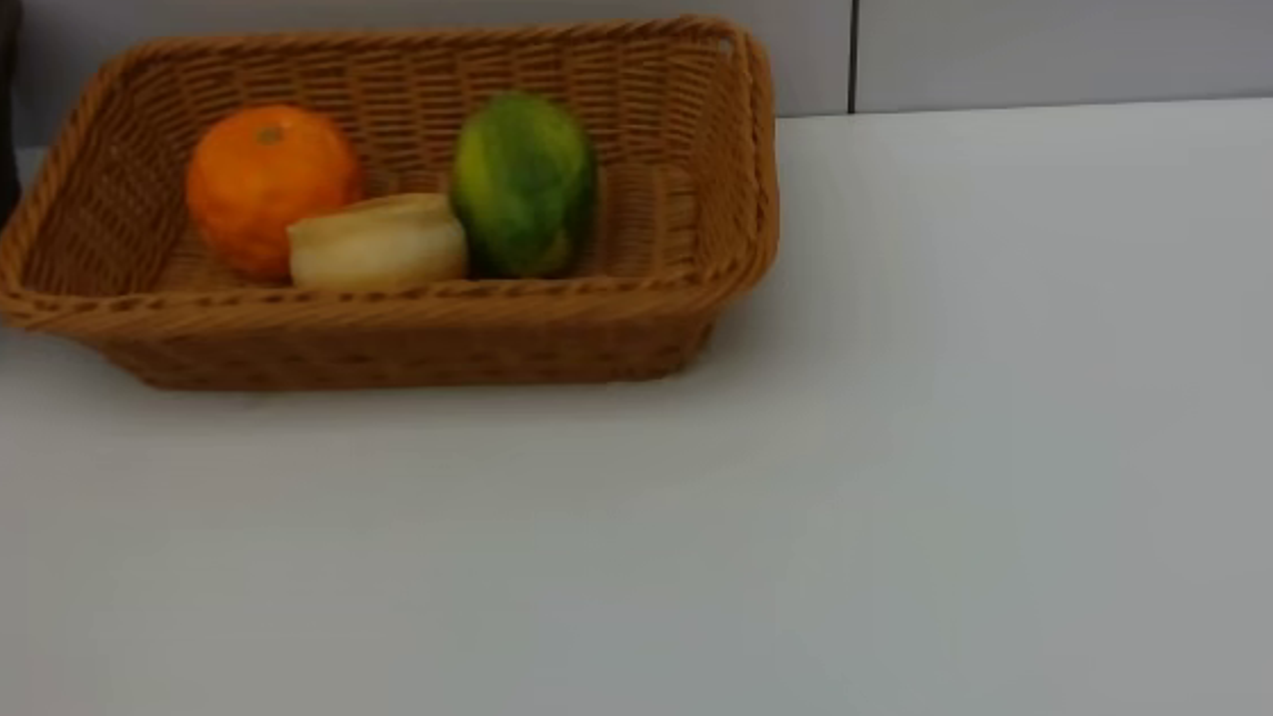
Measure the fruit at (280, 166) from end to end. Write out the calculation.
Actual size ~ 7.3 cm
Endpoints: (209, 245), (326, 118)
Apparent size = sqrt((326 - 209)**2 + (245 - 118)**2) = 173 px
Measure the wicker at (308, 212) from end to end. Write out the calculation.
Actual size ~ 29.9 cm
Endpoints: (9, 225), (777, 194)
Apparent size = sqrt((777 - 9)**2 + (225 - 194)**2) = 769 px
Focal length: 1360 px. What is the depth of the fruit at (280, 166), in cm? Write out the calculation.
Depth = focal length * actual size / apparent size = 1360 * 7.3 / 173 = 57.4 cm
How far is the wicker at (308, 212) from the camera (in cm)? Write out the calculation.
Depth = focal length * actual size / apparent size = 1360 * 29.9 / 769 = 52.9 cm
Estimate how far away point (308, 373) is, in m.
0.555
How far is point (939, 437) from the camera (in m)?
0.528
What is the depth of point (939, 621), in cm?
46.5
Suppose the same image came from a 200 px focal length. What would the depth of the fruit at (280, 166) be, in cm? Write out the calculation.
Depth = focal length * actual size / apparent size = 200 * 7.3 / 173 = 8.4 cm
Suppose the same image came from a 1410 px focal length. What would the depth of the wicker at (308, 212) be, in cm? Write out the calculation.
Depth = focal length * actual size / apparent size = 1410 * 29.9 / 769 = 54.8 cm
